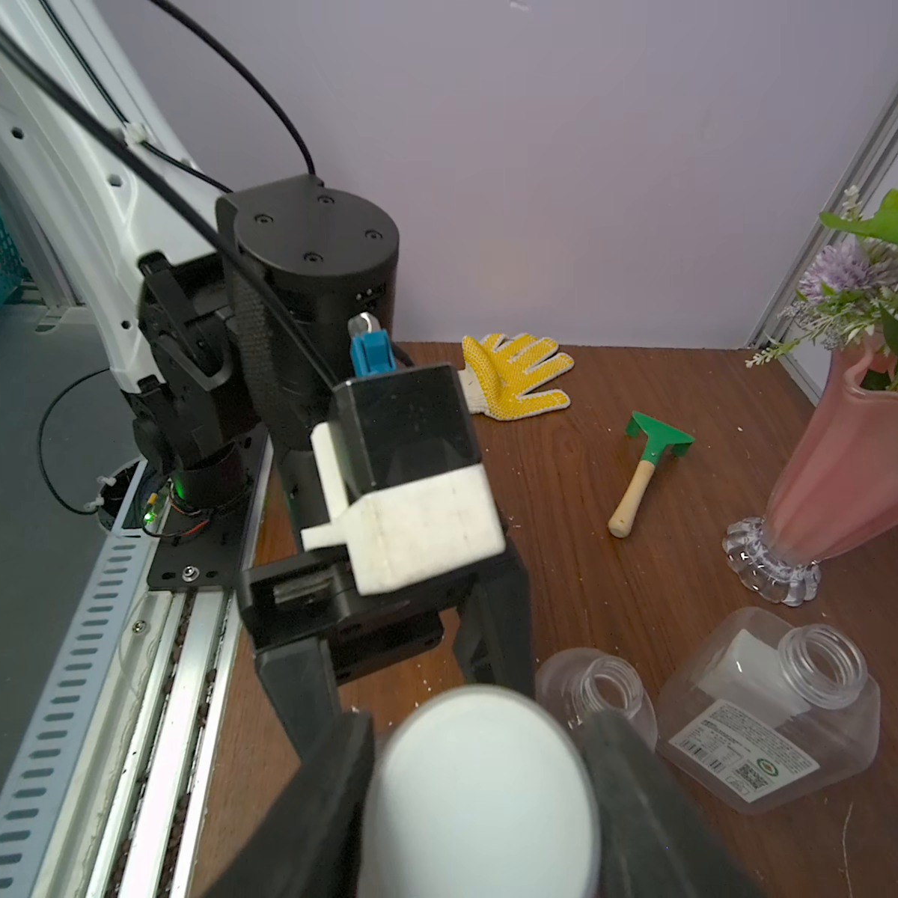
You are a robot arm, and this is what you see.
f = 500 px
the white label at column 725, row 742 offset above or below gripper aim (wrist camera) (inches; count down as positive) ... 8.5
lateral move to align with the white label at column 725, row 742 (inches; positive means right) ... 6.8
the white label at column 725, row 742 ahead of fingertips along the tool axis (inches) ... 6.1
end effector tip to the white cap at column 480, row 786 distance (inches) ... 0.5
